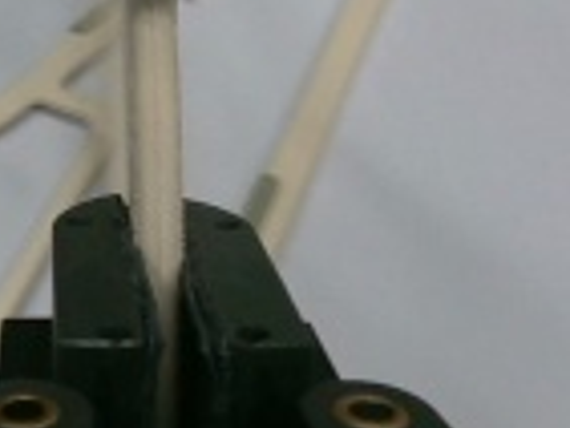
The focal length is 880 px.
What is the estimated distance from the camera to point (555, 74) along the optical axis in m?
0.31

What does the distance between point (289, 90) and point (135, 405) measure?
211 millimetres

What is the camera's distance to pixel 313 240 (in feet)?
0.81

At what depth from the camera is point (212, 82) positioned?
0.27 meters

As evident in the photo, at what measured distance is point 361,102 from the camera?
0.28m

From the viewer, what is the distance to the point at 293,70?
0.28 metres

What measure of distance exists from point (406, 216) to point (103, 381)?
0.630 feet

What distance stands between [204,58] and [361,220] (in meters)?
0.07

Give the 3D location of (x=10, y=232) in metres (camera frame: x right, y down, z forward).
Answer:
(-0.073, 0.005, 0.226)

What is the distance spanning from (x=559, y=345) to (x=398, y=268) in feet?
0.14

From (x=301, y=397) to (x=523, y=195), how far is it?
0.686 ft

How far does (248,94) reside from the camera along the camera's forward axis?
10.78 inches

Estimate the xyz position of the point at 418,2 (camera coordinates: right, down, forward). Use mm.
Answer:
(43, -72, 316)

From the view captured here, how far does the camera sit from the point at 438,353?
23.7cm

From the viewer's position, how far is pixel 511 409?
23.2 centimetres

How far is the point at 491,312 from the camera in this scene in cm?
24.8

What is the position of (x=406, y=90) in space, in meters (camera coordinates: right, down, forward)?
(0.036, -0.038, 0.290)
